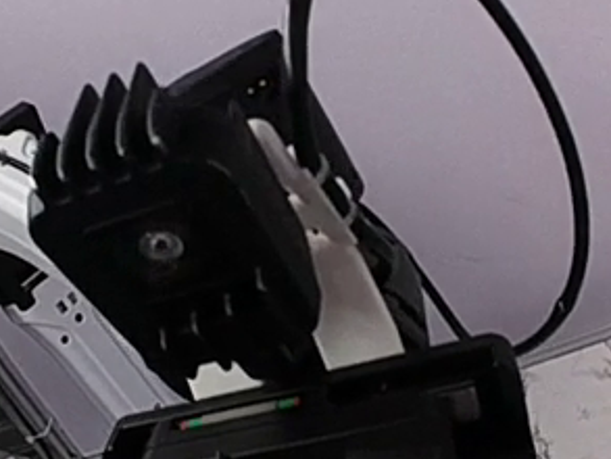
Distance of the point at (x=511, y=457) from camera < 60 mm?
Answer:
No.
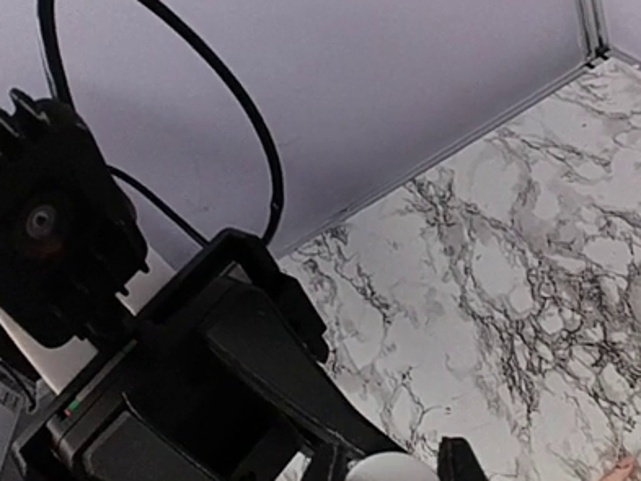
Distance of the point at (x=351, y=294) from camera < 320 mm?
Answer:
No.
